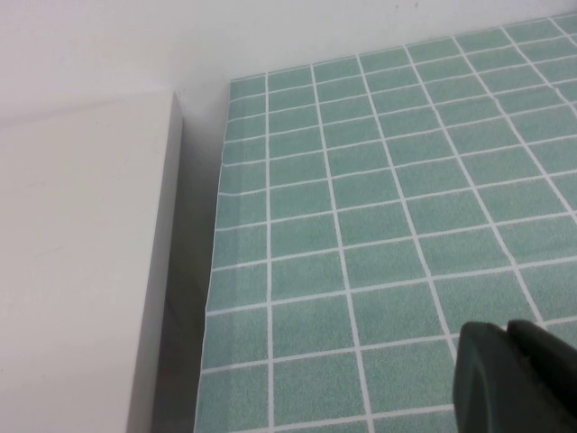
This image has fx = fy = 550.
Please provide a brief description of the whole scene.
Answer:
A green surface with a pale grid fills much of the view, with a large, plain white object standing to the left. A dark object, probably part of the gripper, intrudes at the lower right corner, and a pale strip runs along the far edge of the green surface.
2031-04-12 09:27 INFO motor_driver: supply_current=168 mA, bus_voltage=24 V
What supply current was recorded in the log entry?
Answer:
168 mA
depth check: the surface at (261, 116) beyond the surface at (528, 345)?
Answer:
Yep.
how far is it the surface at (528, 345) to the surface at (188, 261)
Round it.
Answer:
Around 24 in.
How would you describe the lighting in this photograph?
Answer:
The lighting is fairly soft and even, with the side of the white object appearing in shade.
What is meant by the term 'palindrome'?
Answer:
A palindrome is a word or phrase that reads the same forwards and backwards, such as 'level'.
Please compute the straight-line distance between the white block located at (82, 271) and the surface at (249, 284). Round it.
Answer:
Around 5 in.
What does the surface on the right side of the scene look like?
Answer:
It is a muted green surface marked with a grid of pale lines.
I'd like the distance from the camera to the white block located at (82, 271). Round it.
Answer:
Around 15 in.
